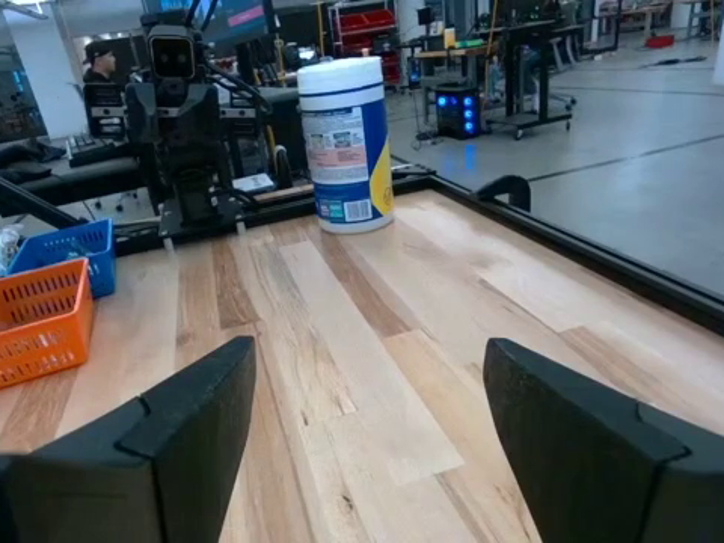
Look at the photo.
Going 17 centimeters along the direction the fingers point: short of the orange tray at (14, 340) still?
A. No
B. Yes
B
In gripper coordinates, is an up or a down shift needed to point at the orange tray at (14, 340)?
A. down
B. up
A
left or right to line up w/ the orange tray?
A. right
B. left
B
